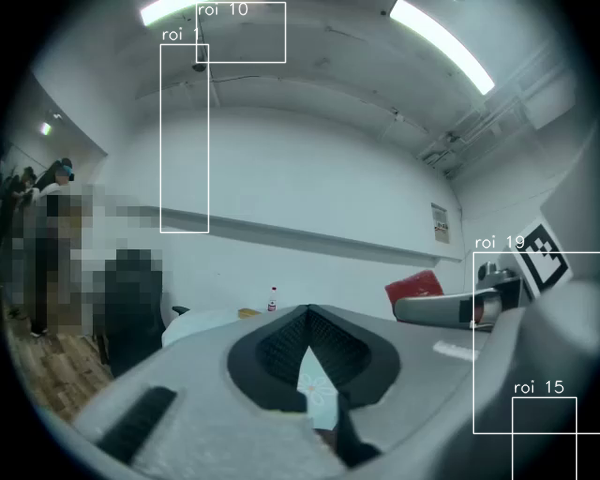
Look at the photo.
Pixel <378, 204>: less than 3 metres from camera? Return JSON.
{"value": true}
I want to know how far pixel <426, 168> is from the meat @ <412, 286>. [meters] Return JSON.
{"value_m": 2.77}
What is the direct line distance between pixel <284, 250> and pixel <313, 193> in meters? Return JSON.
{"value_m": 0.61}
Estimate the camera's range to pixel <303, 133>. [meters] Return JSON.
{"value_m": 1.45}
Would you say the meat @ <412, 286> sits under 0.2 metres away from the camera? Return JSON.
{"value": true}
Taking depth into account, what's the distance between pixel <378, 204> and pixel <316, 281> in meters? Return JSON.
{"value_m": 1.05}
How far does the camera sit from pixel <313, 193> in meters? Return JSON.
{"value_m": 1.30}
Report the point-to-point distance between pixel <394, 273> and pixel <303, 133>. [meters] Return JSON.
{"value_m": 1.97}
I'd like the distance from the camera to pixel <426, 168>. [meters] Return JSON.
{"value_m": 1.74}
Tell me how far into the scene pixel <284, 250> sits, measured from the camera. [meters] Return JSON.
{"value_m": 1.32}
